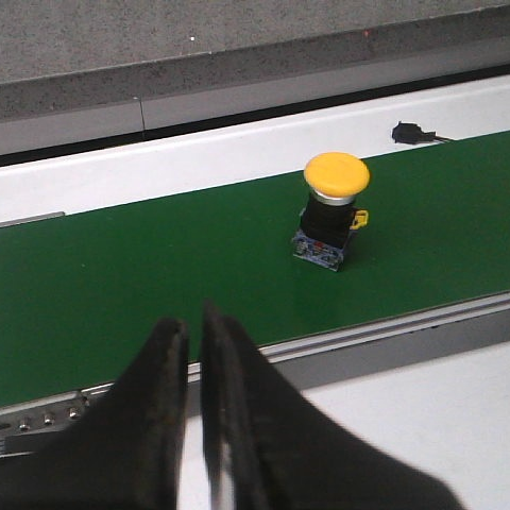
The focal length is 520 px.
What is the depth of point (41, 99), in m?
0.517
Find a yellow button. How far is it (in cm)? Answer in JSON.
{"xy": [336, 174], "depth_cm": 30.8}
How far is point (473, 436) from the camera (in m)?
0.342
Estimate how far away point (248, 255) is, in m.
0.370
